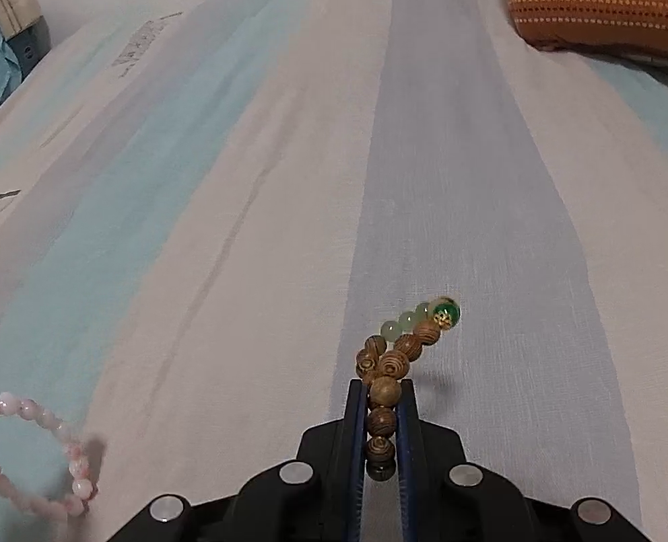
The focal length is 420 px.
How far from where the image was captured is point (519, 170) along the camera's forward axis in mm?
301

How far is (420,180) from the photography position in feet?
1.002

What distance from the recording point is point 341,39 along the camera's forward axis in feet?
1.770

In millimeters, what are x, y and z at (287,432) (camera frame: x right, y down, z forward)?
(-24, 77, 189)

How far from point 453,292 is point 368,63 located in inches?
14.45

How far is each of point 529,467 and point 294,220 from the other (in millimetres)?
217

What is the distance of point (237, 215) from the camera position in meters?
0.308

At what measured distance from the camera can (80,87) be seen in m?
0.664

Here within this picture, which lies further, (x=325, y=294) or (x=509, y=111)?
(x=509, y=111)

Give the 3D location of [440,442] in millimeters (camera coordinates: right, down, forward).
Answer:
(23, 39, 86)

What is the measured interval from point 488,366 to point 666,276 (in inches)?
5.84

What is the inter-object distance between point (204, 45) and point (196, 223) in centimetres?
50.2

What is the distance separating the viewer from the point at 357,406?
0.104 m

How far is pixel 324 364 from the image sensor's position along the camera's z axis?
0.210 m

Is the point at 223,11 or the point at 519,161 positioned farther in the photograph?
the point at 223,11

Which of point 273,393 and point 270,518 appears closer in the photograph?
point 270,518

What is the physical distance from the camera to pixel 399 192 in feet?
0.981

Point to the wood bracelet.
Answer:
(397, 364)
